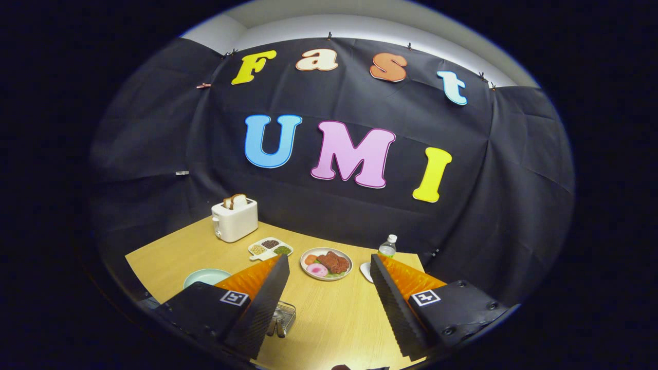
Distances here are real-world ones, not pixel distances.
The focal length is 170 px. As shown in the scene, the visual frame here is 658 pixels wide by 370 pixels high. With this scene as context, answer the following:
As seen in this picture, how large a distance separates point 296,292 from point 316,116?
2.583ft

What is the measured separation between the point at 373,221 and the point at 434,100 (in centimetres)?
74.7

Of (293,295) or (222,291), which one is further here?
(293,295)

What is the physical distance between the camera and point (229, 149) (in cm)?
77.7

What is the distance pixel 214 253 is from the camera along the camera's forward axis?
1.684ft

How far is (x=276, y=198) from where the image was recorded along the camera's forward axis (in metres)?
0.823

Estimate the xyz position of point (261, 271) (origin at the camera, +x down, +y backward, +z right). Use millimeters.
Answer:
(70, -107, -55)

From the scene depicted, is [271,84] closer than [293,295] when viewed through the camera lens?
No

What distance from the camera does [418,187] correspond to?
0.716 meters

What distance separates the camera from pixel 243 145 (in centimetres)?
75.9

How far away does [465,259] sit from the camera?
64.7 centimetres

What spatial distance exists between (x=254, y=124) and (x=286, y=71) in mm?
361

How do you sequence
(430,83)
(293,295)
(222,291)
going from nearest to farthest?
1. (222,291)
2. (293,295)
3. (430,83)

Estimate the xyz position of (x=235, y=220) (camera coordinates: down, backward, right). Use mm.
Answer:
(139, -615, -413)

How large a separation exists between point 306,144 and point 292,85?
1.189ft

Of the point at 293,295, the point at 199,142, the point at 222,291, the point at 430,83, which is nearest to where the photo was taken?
the point at 222,291

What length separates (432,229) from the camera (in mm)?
775

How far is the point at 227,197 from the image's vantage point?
89.8 centimetres

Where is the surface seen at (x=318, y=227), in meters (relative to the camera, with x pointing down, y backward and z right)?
(0.211, -0.840, -0.074)

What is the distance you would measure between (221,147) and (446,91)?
49.44 inches

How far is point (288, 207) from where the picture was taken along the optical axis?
829mm

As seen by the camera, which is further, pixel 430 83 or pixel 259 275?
pixel 430 83

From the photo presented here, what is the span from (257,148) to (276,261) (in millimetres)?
776
